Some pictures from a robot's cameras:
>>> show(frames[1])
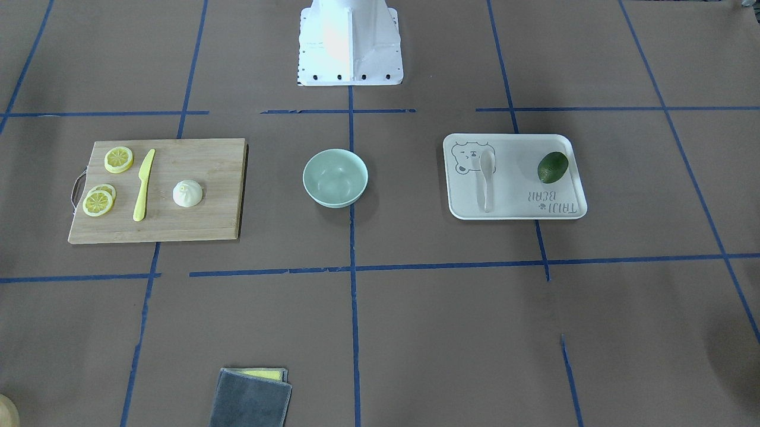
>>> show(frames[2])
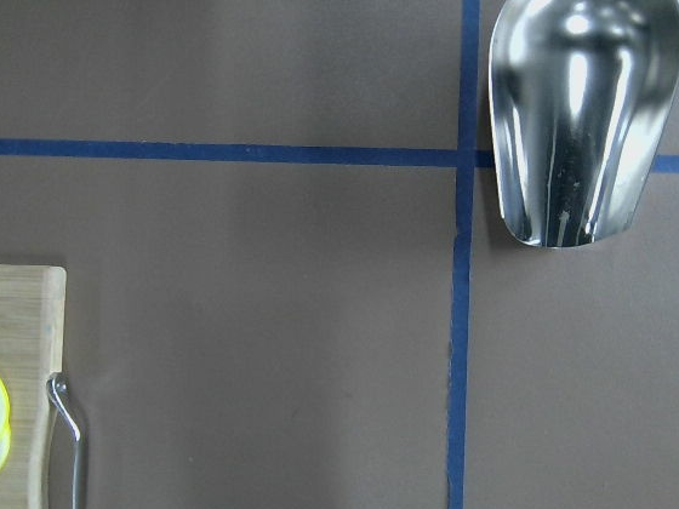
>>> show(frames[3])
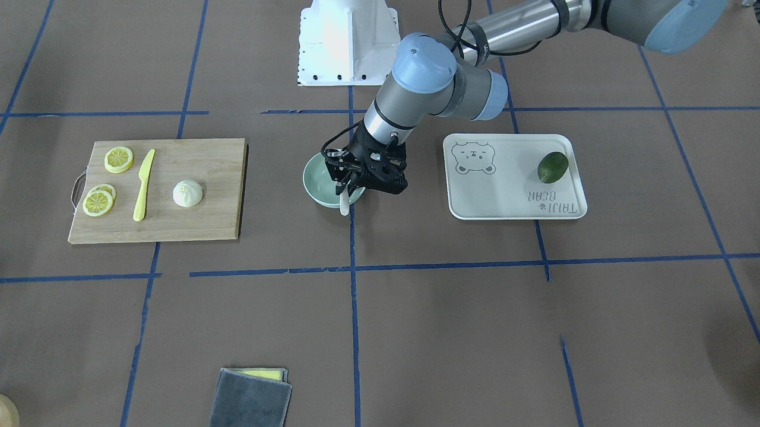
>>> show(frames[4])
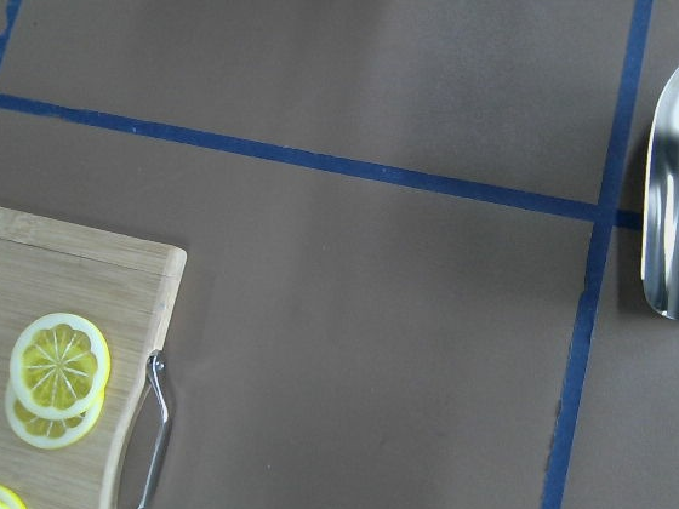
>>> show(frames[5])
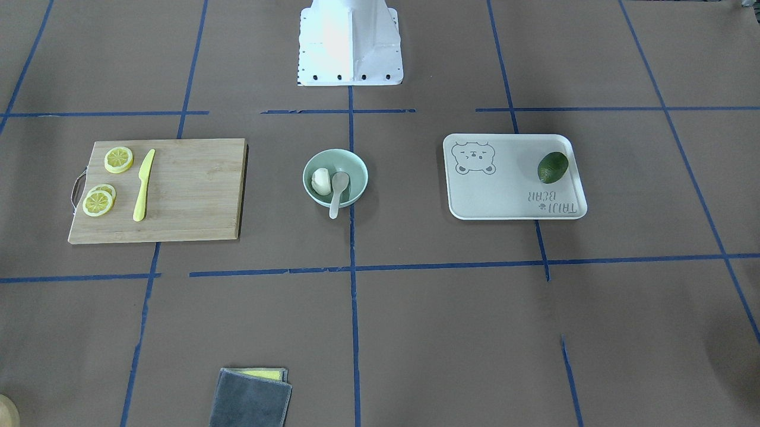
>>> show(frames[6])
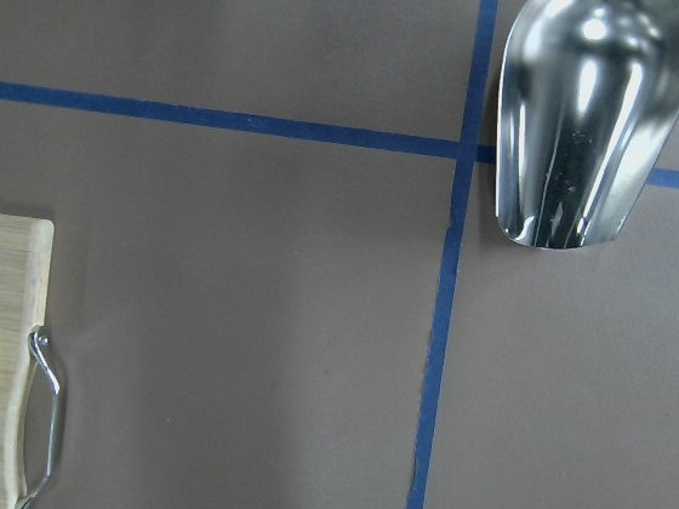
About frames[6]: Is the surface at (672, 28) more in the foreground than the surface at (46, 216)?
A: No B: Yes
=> B: Yes
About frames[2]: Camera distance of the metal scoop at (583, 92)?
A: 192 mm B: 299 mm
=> B: 299 mm
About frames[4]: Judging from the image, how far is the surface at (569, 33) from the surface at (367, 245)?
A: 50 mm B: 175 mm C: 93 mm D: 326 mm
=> B: 175 mm
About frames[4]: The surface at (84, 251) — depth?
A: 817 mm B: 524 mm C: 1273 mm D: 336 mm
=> D: 336 mm
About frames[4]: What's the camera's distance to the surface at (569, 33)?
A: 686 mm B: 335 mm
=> B: 335 mm
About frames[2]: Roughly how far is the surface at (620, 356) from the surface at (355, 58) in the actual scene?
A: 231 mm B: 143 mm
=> A: 231 mm
